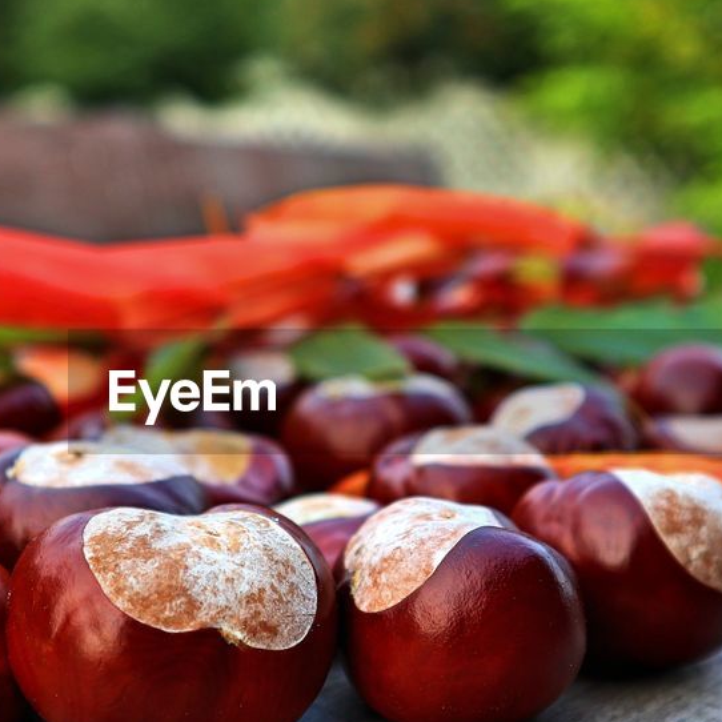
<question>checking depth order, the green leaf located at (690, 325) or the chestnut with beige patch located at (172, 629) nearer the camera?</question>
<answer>chestnut with beige patch</answer>
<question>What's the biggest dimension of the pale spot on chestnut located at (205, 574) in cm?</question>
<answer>2.5</answer>
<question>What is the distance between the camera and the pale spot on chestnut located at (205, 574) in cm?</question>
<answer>19.7</answer>
